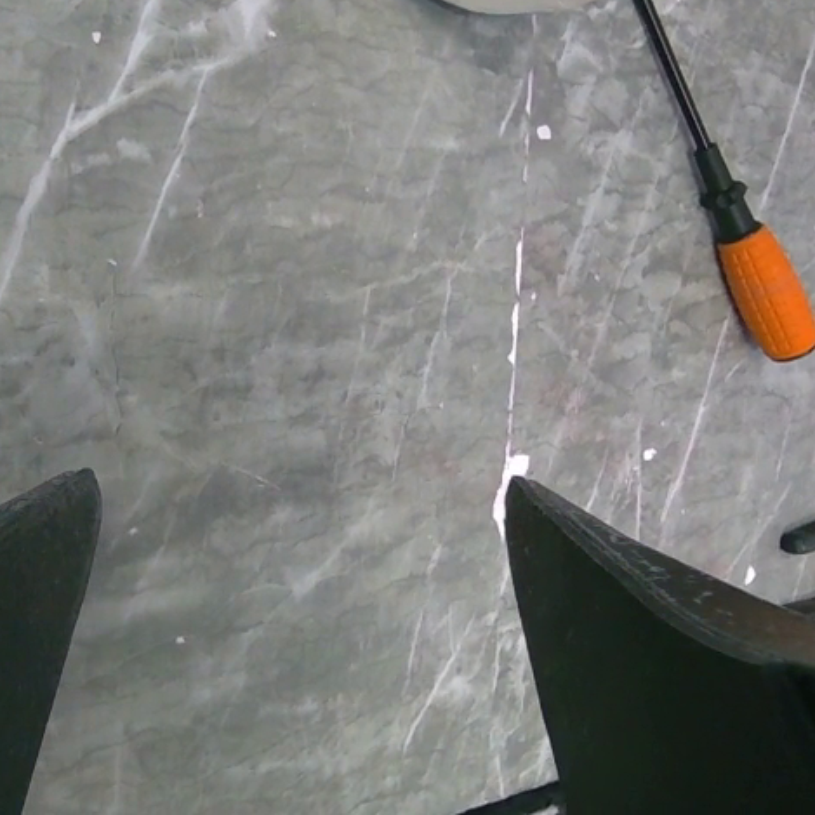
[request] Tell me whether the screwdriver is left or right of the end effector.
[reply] right
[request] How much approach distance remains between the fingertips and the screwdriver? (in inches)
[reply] 6.6
